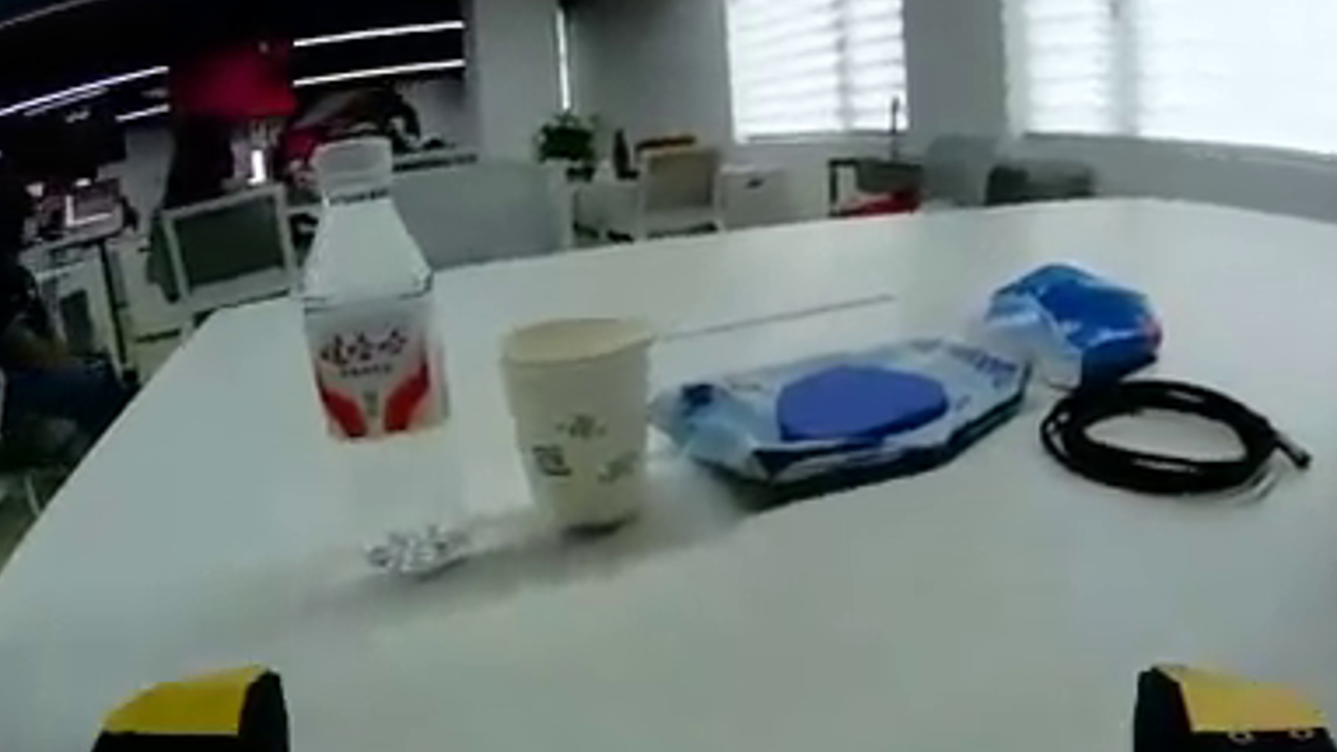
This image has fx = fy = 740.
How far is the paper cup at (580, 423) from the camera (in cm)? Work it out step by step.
Real size ≈ 5.6 cm
Edges: (516, 423), (645, 423)
Apparent size = 645 - 516 = 129 px
Distance = focal length · real size / apparent size = 740 · 5.6 / 129 = 32.1 cm
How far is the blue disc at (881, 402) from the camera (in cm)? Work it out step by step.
Real size ≈ 9.8 cm
Edges: (778, 402), (946, 402)
Apparent size = 946 - 778 = 168 px
Distance = focal length · real size / apparent size = 740 · 9.8 / 168 = 43.2 cm
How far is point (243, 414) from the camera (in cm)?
49.4
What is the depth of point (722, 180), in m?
3.617
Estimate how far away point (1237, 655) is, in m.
0.194
